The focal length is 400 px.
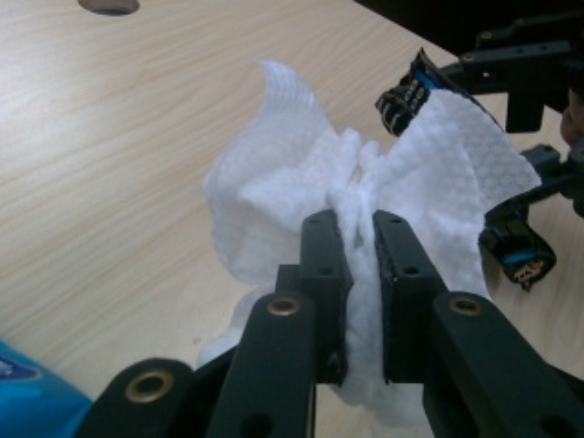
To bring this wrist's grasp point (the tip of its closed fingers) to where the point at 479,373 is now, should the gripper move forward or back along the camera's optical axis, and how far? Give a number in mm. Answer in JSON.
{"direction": "back", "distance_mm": 61}

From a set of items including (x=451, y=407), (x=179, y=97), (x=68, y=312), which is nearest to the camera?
(x=451, y=407)

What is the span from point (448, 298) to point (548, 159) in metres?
0.107

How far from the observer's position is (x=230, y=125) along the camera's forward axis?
0.942ft

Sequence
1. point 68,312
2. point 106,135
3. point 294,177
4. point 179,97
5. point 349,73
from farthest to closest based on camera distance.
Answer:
point 349,73
point 179,97
point 106,135
point 68,312
point 294,177

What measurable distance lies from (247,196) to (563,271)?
251mm

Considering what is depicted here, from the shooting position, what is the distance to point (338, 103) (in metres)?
0.332

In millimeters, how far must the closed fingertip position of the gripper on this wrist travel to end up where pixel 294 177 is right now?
26

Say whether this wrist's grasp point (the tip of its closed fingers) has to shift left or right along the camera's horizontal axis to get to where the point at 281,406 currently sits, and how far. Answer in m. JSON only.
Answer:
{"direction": "left", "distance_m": 0.017}

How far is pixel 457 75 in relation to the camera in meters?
0.200

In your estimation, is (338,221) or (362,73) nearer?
(338,221)

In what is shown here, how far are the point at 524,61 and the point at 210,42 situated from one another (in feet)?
0.849

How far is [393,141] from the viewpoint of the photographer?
315 millimetres

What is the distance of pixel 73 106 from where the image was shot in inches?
10.54

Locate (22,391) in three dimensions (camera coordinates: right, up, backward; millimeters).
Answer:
(-76, -49, -116)

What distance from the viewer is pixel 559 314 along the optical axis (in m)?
0.237

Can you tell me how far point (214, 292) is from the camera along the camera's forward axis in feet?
0.671

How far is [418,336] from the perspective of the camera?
0.075 m

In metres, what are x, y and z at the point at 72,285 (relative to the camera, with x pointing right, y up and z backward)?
(-0.104, -0.032, -0.193)

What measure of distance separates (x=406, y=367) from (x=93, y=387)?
145 mm

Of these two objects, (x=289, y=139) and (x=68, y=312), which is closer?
(x=289, y=139)

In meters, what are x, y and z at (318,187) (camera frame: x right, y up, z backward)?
(0.008, 0.009, -0.115)

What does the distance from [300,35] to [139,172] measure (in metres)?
0.235

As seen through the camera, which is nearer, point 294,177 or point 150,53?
point 294,177

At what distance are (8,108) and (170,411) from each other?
276 millimetres

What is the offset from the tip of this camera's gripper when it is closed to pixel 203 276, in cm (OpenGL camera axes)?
(-6.2, -2.2, -9.6)

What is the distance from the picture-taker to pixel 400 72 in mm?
389
